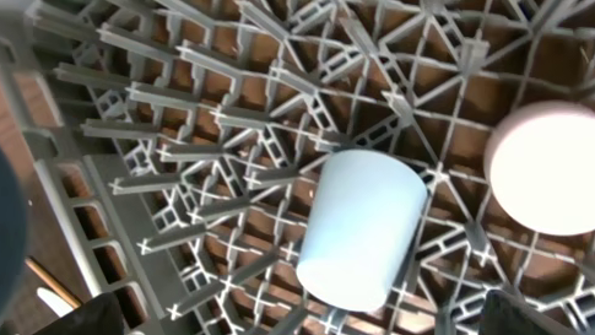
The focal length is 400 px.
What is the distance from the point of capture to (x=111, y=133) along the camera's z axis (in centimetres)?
35.5

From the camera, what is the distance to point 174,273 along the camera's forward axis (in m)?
0.380

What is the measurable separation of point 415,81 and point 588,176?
160 millimetres

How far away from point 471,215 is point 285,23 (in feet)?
0.703

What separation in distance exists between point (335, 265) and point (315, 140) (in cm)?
12.6

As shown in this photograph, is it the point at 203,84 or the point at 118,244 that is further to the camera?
the point at 203,84

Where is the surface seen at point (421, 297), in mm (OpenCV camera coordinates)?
(100, 105, 315)

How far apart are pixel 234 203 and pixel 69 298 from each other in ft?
0.833

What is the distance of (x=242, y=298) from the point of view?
37.5cm

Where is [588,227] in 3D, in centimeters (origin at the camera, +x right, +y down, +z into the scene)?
(12.8, 2.6, 17.0)

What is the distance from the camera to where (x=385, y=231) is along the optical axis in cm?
23.6

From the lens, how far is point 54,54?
404mm

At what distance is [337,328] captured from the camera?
0.252 meters

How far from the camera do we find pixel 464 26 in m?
0.293

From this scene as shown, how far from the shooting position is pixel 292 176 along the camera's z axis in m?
0.333

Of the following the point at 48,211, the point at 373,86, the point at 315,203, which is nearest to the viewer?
the point at 315,203

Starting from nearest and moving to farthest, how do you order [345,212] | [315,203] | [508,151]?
[508,151] → [345,212] → [315,203]

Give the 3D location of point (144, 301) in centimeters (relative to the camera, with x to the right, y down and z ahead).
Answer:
(-13.1, 11.4, 33.8)

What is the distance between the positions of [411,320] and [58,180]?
0.312m

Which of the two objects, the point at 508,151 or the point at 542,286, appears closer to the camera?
the point at 508,151

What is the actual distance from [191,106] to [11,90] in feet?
0.484

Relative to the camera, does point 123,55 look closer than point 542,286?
No

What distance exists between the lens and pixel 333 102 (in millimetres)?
333
